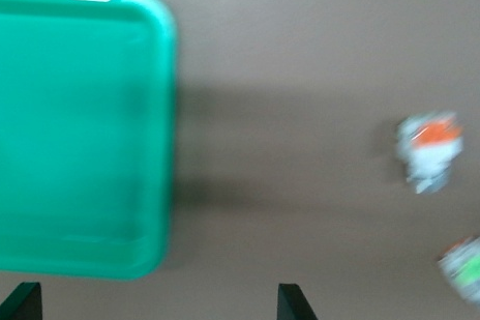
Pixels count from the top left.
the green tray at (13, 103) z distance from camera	0.37 metres
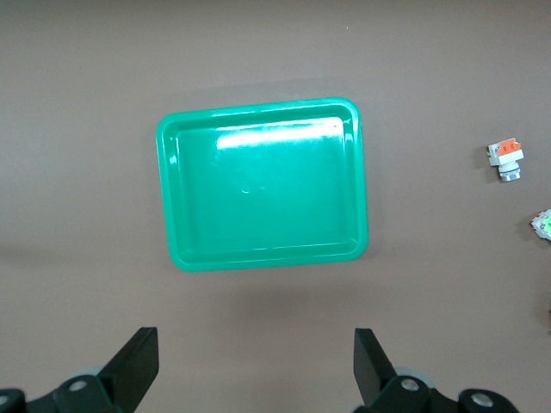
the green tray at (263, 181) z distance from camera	0.57 metres
